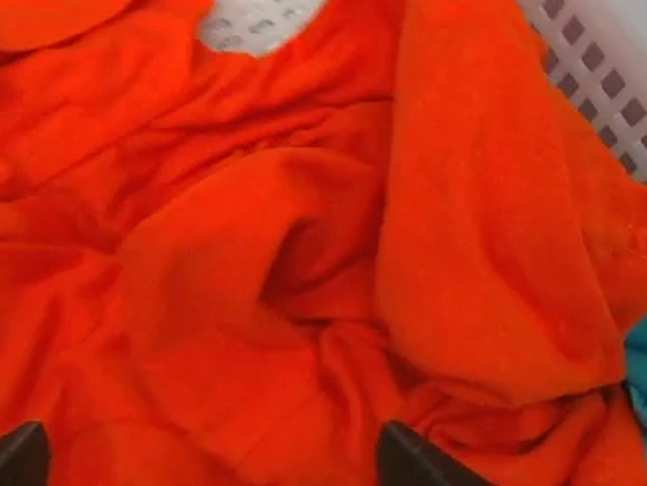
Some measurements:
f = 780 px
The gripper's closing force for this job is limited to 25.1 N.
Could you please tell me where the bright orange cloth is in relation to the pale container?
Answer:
The bright orange cloth is in the pale container.
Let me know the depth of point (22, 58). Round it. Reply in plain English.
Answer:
Close to 0.30m.
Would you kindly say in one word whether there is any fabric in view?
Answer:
Yes
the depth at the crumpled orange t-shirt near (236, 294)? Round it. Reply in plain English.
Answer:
Close to 0.21m.
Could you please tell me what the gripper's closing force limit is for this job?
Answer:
The gripper's closing force limit is 25.1 N.
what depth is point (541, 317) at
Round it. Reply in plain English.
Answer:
About 0.22m from the camera.
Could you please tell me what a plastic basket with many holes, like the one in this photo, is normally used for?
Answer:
It is normally used for holding or carrying laundry.
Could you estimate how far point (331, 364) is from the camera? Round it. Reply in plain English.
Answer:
Close to 0.24m.
